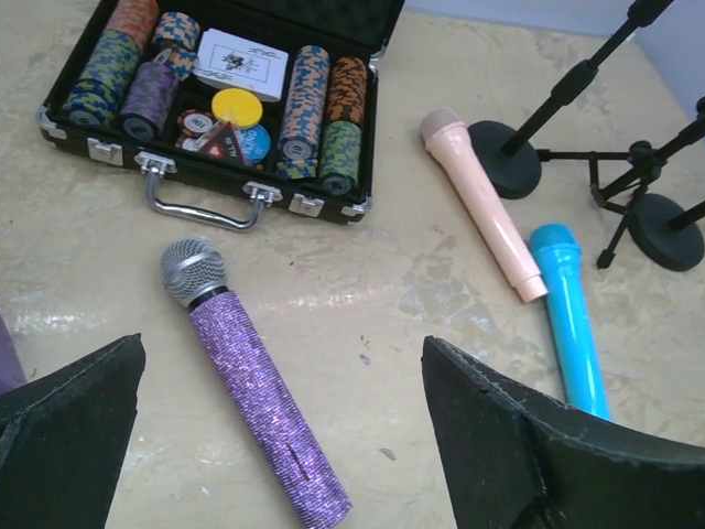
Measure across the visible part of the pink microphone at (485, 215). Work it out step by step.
True span ≈ 23.1 cm
Endpoints: (432, 111), (529, 300)
Apparent span = √((529 − 432)² + (300 − 111)²) = 212 px
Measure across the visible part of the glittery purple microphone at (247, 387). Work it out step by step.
True span ≈ 3.7 cm
Endpoints: (231, 396), (277, 372)
Apparent span = √((277 − 231)² + (396 − 372)²) = 52 px
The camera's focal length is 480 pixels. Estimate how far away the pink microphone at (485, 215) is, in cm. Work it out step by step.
Depth = focal length × true span / apparent span = 480 × 23.1 / 212 = 52.3 cm
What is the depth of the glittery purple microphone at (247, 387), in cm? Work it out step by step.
Depth = focal length × true span / apparent span = 480 × 3.7 / 52 = 34.2 cm
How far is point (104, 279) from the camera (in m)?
0.383
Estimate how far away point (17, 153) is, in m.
0.410
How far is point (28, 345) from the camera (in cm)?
34.6
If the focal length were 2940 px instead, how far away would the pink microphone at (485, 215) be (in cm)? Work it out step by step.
Depth = focal length × true span / apparent span = 2940 × 23.1 / 212 = 320.3 cm
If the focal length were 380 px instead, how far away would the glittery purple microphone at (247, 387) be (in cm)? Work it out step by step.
Depth = focal length × true span / apparent span = 380 × 3.7 / 52 = 27.0 cm
